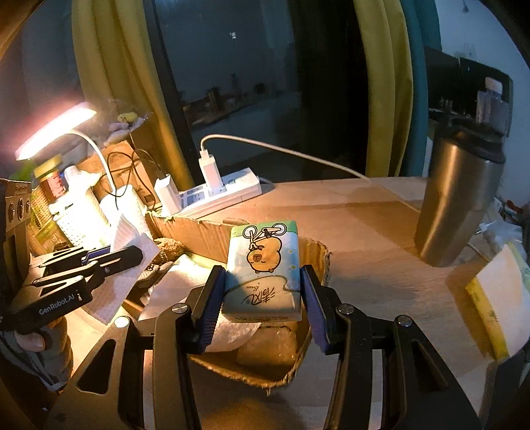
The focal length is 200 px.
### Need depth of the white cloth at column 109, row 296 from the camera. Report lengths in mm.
Somewhere near 136 mm.

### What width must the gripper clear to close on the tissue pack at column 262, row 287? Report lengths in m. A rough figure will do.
0.04 m

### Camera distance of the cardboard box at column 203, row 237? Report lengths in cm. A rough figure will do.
Close to 25 cm.

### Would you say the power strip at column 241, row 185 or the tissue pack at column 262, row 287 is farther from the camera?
The power strip, I'd say.

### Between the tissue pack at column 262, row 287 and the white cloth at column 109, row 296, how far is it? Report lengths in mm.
It's about 146 mm.

